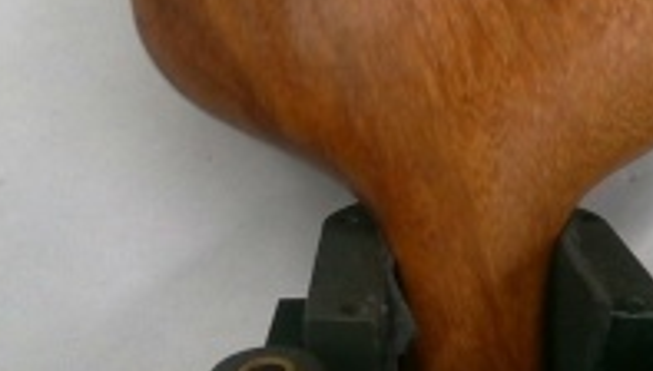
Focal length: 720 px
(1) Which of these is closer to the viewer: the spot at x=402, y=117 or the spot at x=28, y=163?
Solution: the spot at x=402, y=117
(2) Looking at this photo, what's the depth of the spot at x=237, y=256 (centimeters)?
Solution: approx. 11.7 cm
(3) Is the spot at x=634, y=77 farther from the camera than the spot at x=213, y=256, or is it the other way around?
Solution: the spot at x=213, y=256
